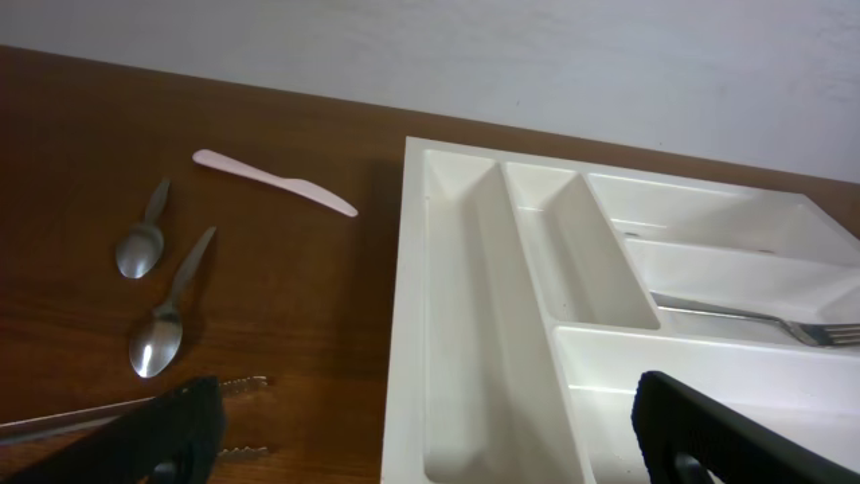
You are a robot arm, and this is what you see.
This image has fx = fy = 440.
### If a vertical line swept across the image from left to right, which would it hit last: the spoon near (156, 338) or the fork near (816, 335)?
The fork.

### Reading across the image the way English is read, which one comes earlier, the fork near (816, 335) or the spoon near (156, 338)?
The spoon.

